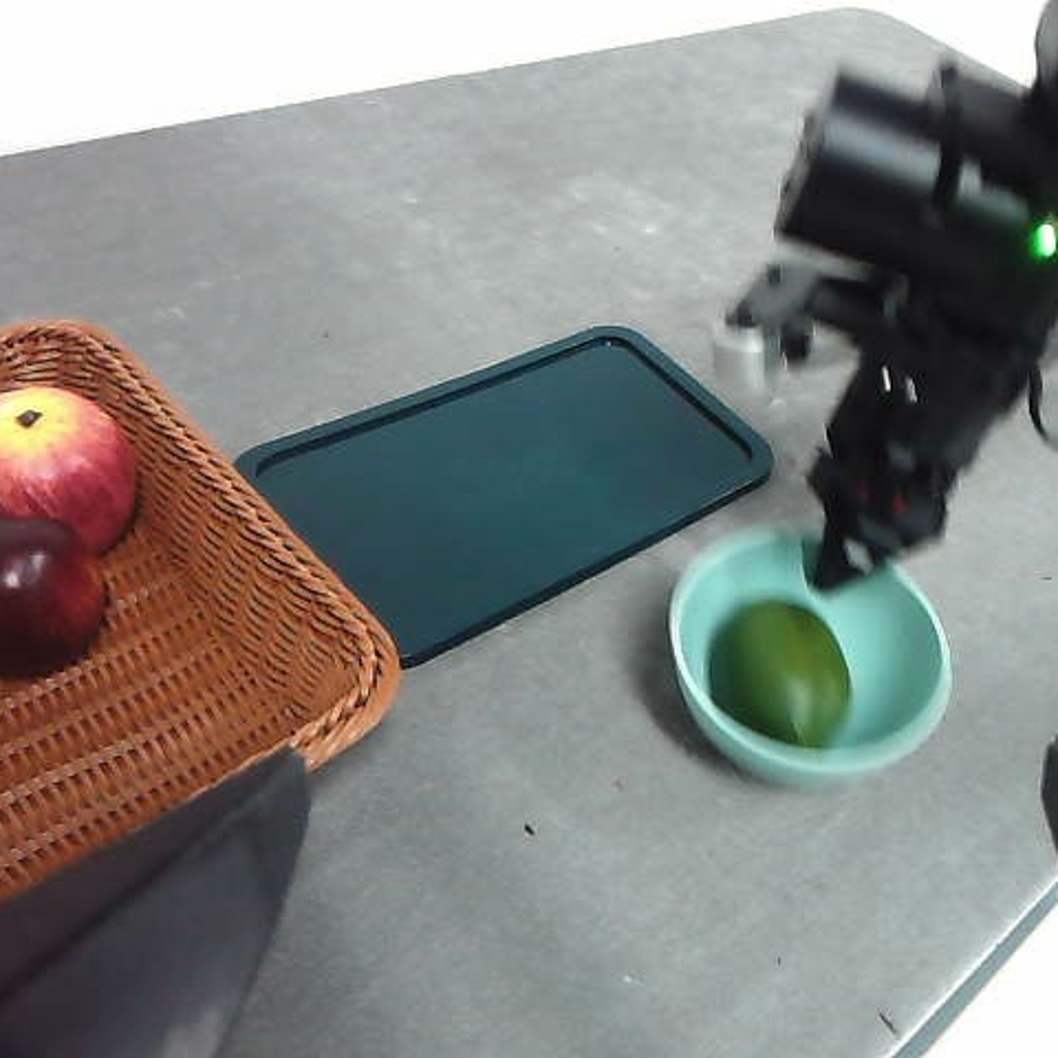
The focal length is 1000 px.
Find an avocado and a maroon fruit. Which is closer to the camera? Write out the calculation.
Avocado: pixel (779, 673), depth ~ 43.4 cm
Maroon fruit: pixel (25, 598), depth ~ 38.8 cm
Comparison: 38.8 < 43.4
Closer: maroon fruit
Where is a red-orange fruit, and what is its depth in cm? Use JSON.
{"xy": [45, 452], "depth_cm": 41.9}
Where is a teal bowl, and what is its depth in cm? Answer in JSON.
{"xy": [911, 664], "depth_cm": 45.0}
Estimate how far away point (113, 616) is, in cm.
44.3
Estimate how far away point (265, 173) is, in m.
0.731
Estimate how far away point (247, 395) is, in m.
0.570
